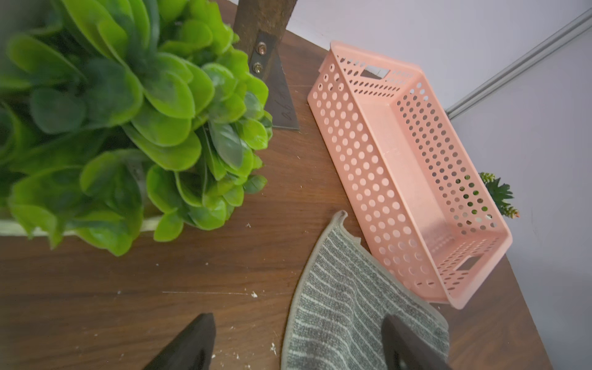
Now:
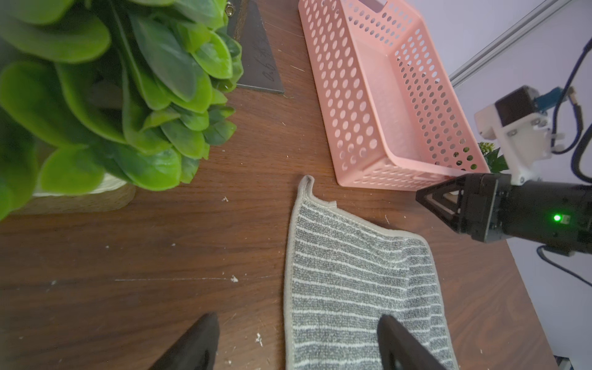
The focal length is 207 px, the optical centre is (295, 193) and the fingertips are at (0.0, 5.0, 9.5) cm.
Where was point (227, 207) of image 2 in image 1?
[249, 231]
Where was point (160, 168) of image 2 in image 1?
[212, 212]
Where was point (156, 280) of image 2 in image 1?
[193, 293]
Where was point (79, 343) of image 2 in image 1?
[135, 342]
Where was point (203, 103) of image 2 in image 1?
[247, 169]
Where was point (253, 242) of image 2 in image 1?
[270, 262]
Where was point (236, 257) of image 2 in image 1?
[256, 276]
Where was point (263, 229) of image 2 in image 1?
[278, 251]
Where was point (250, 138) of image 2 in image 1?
[270, 171]
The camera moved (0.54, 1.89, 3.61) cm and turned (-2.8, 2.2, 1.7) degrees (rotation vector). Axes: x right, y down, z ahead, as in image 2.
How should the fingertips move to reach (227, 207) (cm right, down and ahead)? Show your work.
Match in image 1: (249, 231)
Lens distortion: small
With the camera's turn undone = (249, 231) rotated by (2.8, -2.2, -1.7) degrees = (242, 222)
Parallax in x = 242 - 227 = 15 px
Pixels from centre = 242 - 295 = -53 px
Depth = (focal length × move right - pixels from centre × move ahead) / parallax = (207 × 0.54 - (-53) × 3.61) / 15 = (111.78 - (-191.33)) / 15 = 303.11 / 15 = 20.2 cm
Right of the camera ≈ -6.7 cm
Down from the camera ≈ 1.2 cm
From the fingertips = (right, down, depth) - fingertips = (-6.7, 1.2, 20.2) - (0.0, 5.0, 9.5) = (-6.7, -3.8, 10.7) cm
Between the fingers? no
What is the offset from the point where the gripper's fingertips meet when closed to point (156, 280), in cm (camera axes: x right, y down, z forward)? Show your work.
Match in image 1: (193, 293)
Lens distortion: small
With the camera's turn undone = (193, 293) rotated by (2.8, -2.2, -1.7) degrees = (188, 286)
Parallax in x = 188 - 156 = 32 px
Pixels from centre = 188 - 295 = -107 px
Depth = (focal length × move right - pixels from centre × move ahead) / parallax = (207 × 0.54 - (-107) × 3.61) / 32 = (111.78 - (-386.27)) / 32 = 498.05 / 32 = 15.6 cm
Right of the camera ≈ -10.5 cm
Down from the camera ≈ 6.1 cm
From the fingertips = (right, down, depth) - fingertips = (-10.5, 6.1, 15.6) - (0.0, 5.0, 9.5) = (-10.5, 1.1, 6.1) cm
Between the fingers? no
